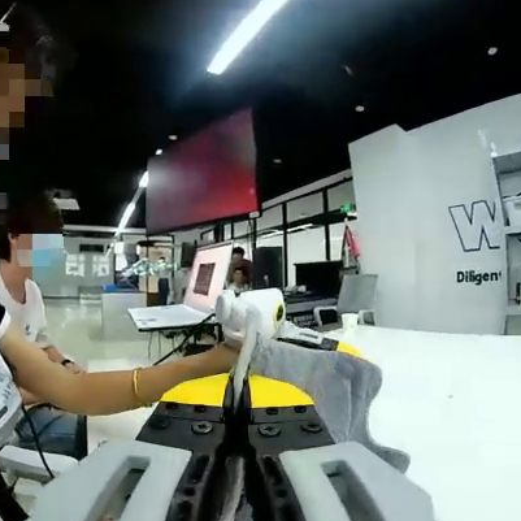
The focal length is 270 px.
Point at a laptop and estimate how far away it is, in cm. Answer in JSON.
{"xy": [209, 269], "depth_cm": 97.1}
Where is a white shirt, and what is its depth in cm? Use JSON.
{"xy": [27, 315], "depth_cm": 68.4}
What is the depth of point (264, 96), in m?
2.457
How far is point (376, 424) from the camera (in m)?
0.344
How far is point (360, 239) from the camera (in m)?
2.848
